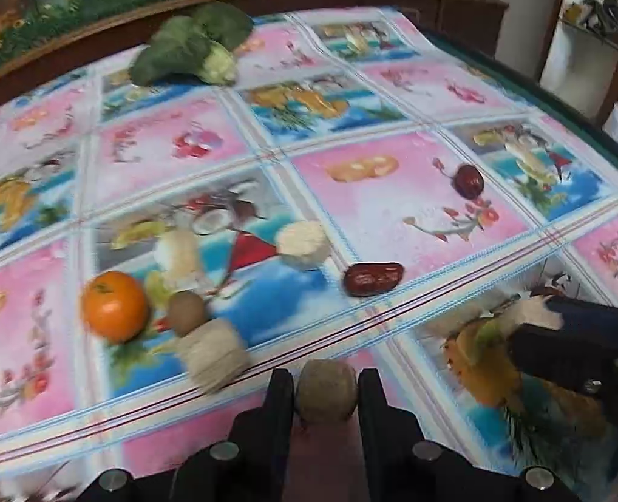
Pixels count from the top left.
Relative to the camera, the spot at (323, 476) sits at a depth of 12.7cm.
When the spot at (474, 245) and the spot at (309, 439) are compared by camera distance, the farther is the spot at (474, 245).
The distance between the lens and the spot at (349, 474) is 12.7cm.
